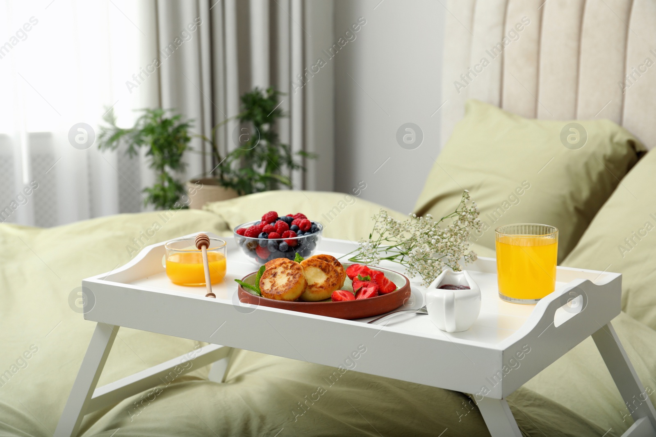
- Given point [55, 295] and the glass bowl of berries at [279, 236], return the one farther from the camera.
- Point [55, 295].
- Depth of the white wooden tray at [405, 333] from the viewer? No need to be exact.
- Around 1.0 meters.
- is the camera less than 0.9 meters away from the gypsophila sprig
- No.
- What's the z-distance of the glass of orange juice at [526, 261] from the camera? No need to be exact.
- Around 1.2 meters.
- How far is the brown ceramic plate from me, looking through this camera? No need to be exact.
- Around 1.1 meters.
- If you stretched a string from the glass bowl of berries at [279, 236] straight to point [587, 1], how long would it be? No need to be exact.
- Around 0.9 meters.
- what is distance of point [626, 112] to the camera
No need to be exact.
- Around 1.8 meters.
